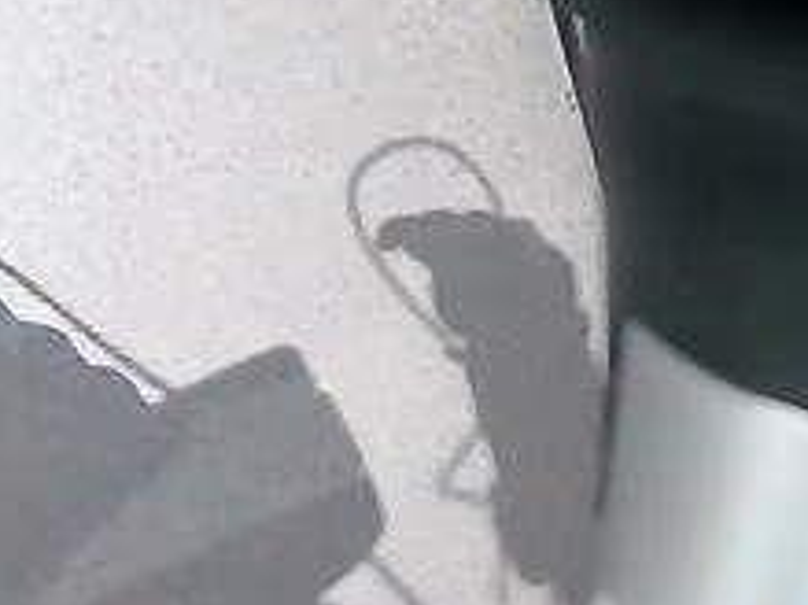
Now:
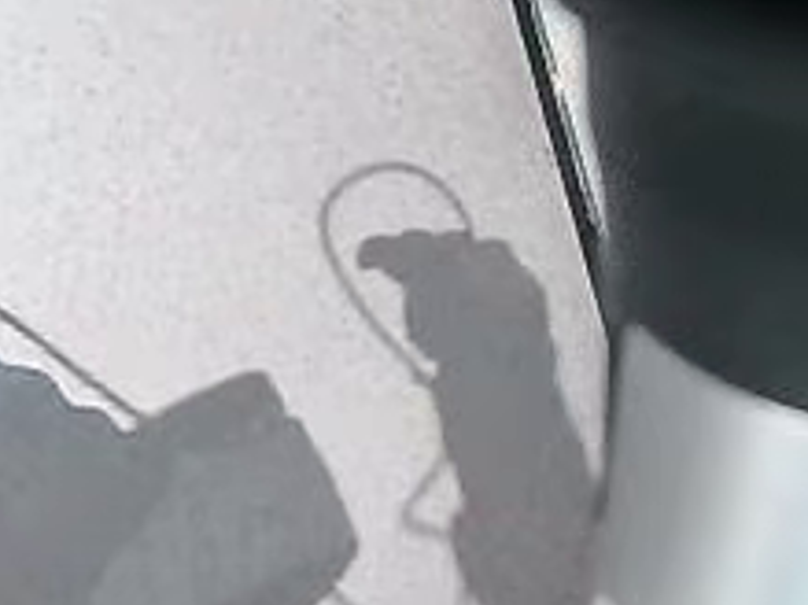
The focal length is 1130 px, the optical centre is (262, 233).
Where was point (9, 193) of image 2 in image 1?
[19, 139]
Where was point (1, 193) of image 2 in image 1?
[11, 139]
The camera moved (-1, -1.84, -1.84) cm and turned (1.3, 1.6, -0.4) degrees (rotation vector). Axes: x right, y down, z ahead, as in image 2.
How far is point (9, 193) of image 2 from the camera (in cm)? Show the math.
Same point in image 1: (19, 139)
Lens distortion: small
Corrected for the turn = (19, 139) rotated by (-1.3, -1.6, 0.4) degrees = (-13, 162)
Parallax in y = 162 - 193 = -31 px
Pixels from centre = 162 - 233 = -71 px
Depth = (focal length * move down - pixels from centre * move ahead) / parallax = (1130 * (-1.84) - (-71) * (-1.84)) / (-31) = (-2079.2 - 130.64) / (-31) = -2209.84 / (-31) = 71.3 cm
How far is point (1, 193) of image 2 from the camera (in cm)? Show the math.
Same point in image 1: (11, 139)
Lens distortion: small
Corrected for the turn = (11, 139) rotated by (-1.3, -1.6, 0.4) degrees = (-21, 162)
Parallax in y = 162 - 193 = -31 px
Pixels from centre = 162 - 233 = -71 px
Depth = (focal length * move down - pixels from centre * move ahead) / parallax = (1130 * (-1.84) - (-71) * (-1.84)) / (-31) = (-2079.2 - 130.64) / (-31) = -2209.84 / (-31) = 71.3 cm
